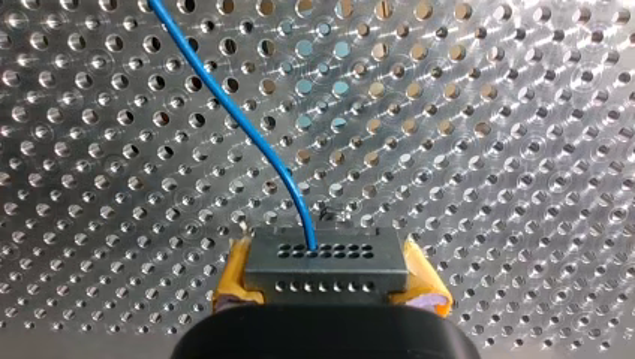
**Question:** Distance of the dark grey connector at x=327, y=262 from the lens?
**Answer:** Looks like 115 mm.

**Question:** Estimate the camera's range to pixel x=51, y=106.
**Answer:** Maybe 254 mm.

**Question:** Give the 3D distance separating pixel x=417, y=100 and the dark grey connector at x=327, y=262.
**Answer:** Just about 158 mm.

